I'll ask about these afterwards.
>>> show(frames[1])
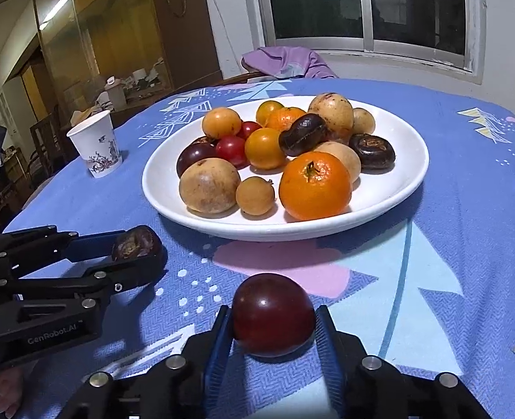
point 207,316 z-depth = 14.4 centimeters
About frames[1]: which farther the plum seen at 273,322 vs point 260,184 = point 260,184
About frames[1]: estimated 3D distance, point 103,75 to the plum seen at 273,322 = 199.8 centimeters
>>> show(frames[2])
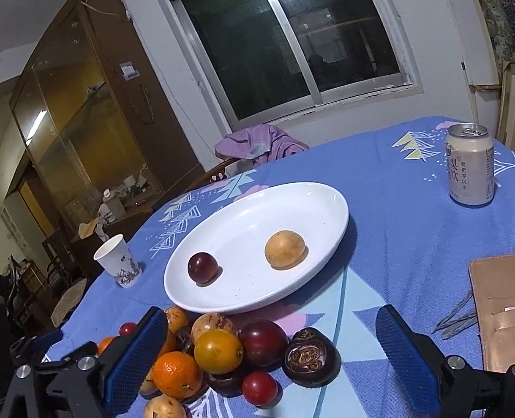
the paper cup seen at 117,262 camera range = 41.3 centimeters
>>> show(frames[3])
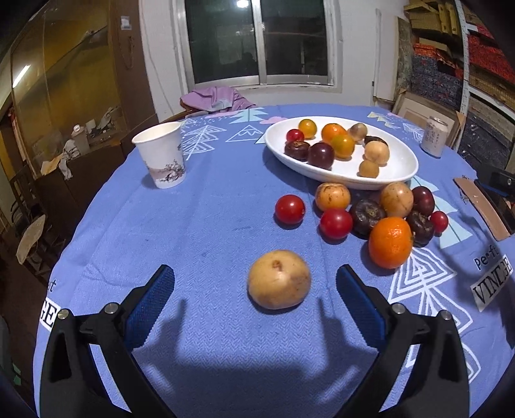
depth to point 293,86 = 119.6 centimeters
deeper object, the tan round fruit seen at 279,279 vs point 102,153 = point 102,153
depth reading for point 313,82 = 124.5 centimeters
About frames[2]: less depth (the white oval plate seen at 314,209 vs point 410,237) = point 410,237
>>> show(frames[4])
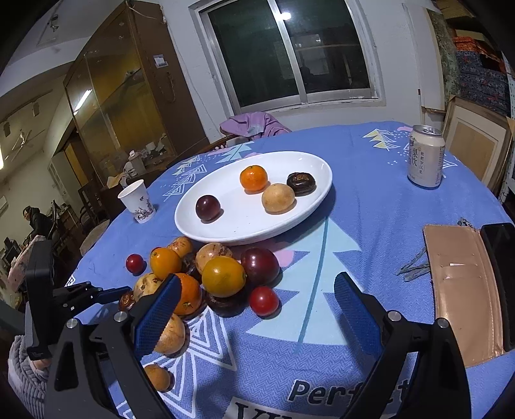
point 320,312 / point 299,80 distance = 147.5 centimeters
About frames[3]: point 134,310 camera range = 6.3 centimeters
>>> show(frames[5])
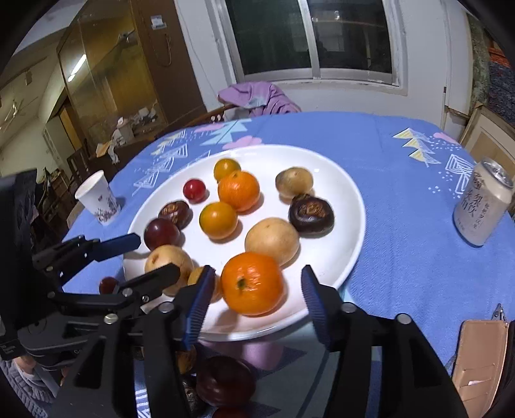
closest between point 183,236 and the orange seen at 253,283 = the orange seen at 253,283
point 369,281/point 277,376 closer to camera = point 277,376
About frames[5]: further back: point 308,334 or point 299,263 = point 299,263
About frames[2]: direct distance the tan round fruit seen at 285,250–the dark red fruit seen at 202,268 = 10.9 centimeters
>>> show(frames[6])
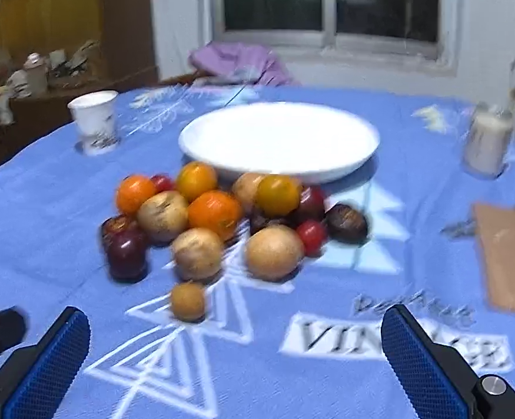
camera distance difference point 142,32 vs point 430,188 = 103.4 centimeters
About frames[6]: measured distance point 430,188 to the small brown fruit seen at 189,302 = 32.1 centimeters
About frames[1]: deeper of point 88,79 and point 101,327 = point 88,79
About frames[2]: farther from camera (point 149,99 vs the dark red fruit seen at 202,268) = point 149,99
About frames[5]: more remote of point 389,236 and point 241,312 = point 389,236
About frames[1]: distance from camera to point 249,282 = 11.9 centimeters
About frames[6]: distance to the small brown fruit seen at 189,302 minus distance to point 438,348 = 15.4 centimeters
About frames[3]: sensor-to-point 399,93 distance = 104.6 centimeters
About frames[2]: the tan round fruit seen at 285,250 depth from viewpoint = 27.6 centimeters
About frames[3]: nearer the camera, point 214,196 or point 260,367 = point 260,367
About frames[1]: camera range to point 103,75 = 144.1 centimeters
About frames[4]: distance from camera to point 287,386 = 11.1 centimeters
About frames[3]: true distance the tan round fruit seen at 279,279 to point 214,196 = 15.4 centimeters
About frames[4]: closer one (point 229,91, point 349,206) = point 349,206
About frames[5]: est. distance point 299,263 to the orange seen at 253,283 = 6.3 centimeters
